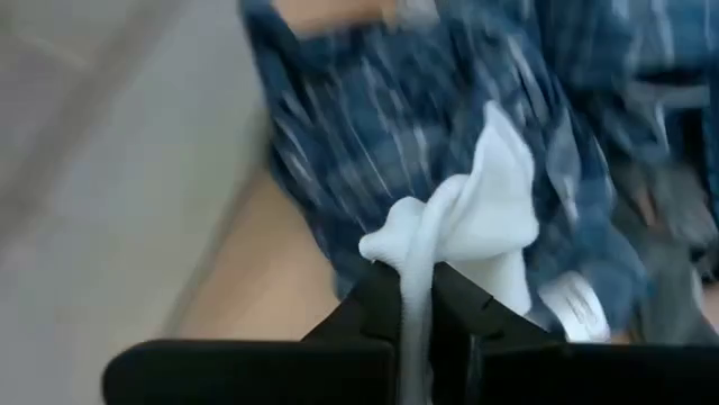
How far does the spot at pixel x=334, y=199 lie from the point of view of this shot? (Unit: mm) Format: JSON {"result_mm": 272}
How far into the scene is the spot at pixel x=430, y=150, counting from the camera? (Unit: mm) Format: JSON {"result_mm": 258}
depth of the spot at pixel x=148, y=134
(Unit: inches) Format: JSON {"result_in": 7.5}
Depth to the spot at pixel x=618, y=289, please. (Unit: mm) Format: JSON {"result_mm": 262}
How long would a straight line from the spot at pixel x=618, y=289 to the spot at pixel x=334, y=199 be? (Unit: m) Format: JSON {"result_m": 0.218}
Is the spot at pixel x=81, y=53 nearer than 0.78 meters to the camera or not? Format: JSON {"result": true}
